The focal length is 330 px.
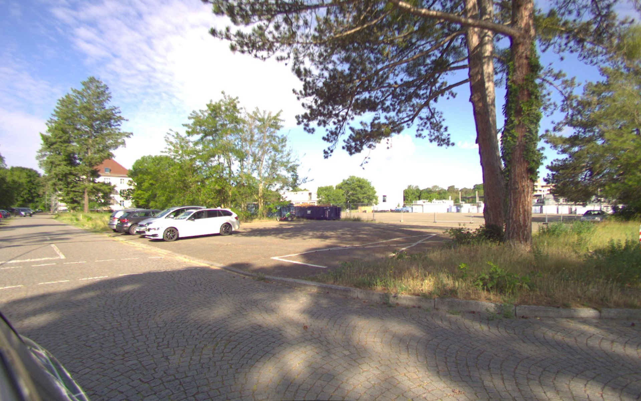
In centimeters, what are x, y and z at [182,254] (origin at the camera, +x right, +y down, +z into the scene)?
(-450, 180, 1129)

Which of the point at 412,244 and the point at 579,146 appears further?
the point at 579,146

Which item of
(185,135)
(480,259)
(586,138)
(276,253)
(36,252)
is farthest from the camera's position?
(586,138)

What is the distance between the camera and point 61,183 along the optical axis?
71.0 metres

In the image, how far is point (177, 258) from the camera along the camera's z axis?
1093 cm

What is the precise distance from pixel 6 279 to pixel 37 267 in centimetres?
166

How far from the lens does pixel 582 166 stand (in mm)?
37366

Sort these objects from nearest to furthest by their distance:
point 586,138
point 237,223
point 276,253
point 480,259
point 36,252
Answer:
1. point 480,259
2. point 276,253
3. point 36,252
4. point 237,223
5. point 586,138

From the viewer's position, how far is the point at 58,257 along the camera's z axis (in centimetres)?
1021

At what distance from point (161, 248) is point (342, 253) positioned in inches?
308

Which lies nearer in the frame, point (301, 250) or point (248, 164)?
point (301, 250)

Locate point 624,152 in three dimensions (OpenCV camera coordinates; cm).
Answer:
(2839, -420, 3066)

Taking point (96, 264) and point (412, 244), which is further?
point (412, 244)

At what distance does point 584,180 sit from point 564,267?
145ft

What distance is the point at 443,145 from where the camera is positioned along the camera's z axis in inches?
677

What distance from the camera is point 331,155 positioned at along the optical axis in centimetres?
1456

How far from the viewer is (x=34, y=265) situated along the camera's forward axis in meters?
8.81

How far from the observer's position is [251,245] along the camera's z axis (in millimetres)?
12908

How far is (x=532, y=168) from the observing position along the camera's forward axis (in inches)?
355

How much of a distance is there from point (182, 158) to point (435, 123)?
59.0 ft

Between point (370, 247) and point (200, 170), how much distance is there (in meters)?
18.6

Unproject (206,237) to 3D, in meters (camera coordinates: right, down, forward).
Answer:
(-5.57, 1.88, 17.04)

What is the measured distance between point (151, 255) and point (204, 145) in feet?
49.0
